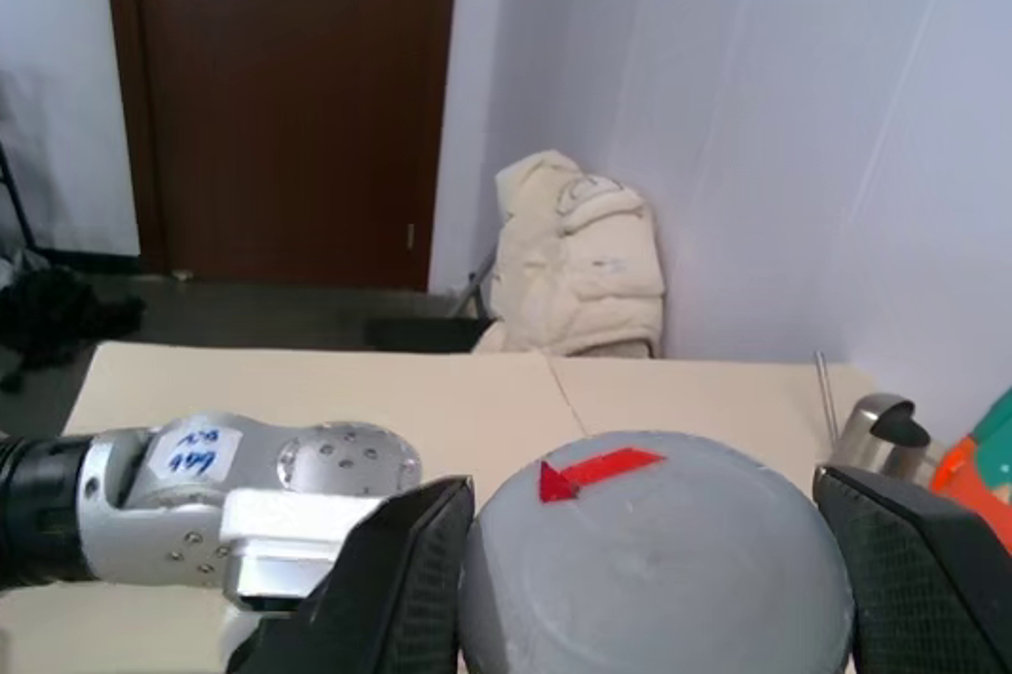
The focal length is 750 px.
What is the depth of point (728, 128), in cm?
112.3
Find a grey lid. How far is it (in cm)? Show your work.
Position in the image: (659, 617)
Endpoints: (462, 617), (851, 617)
Span in the image = 851 - 462 = 389 px
Physical span ≈ 4.5 cm
Distance from the camera = focal length · physical span / span in the image = 750 · 4.5 / 389 = 8.7 cm
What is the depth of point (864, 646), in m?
0.089
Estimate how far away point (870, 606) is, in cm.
8.7
